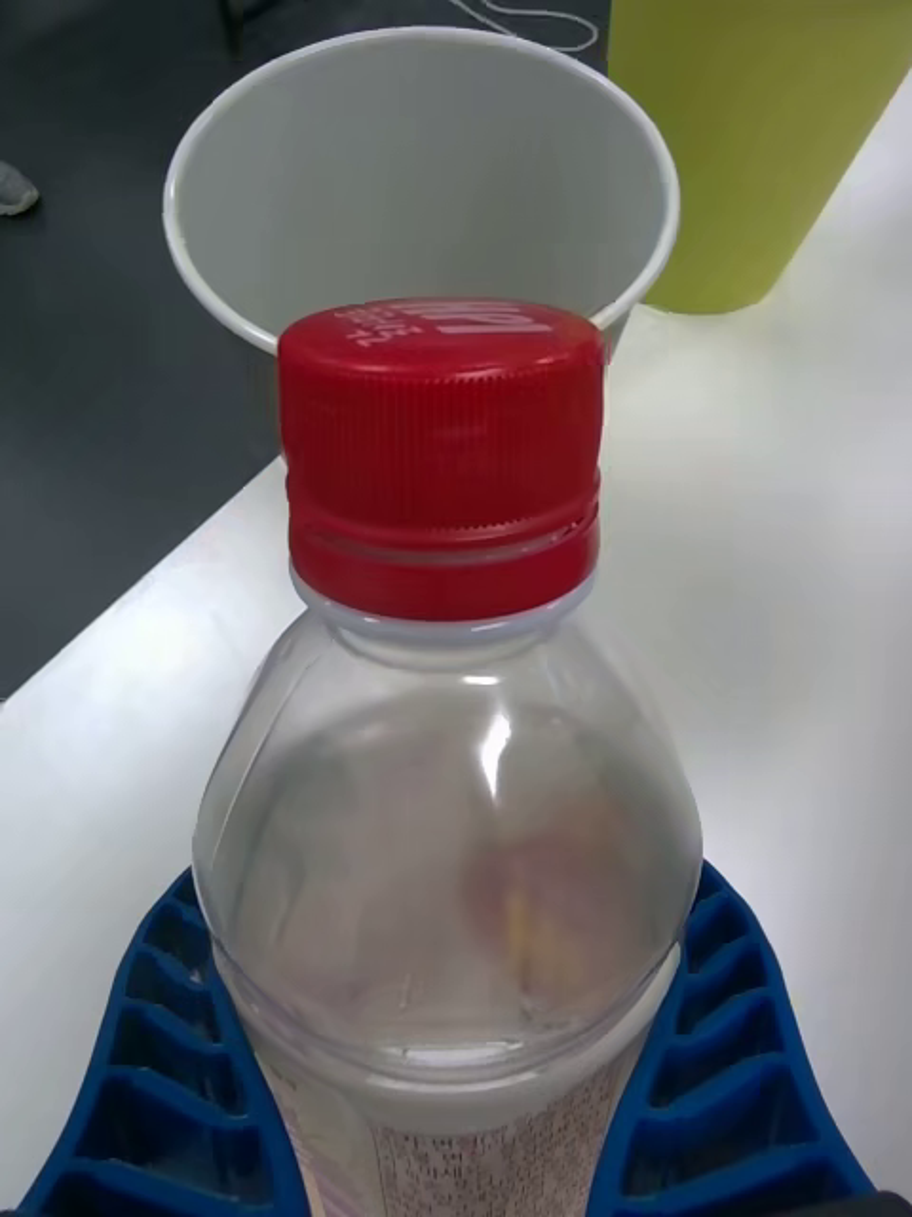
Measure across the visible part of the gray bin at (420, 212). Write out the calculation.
Real span ≈ 20.5 cm
Edge pixels: (163, 195), (676, 183)
Apparent span = √((676 − 163)² + (195 − 183)²) = 513 px
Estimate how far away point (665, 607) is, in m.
0.474
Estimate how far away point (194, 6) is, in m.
2.102
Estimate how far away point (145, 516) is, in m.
1.388
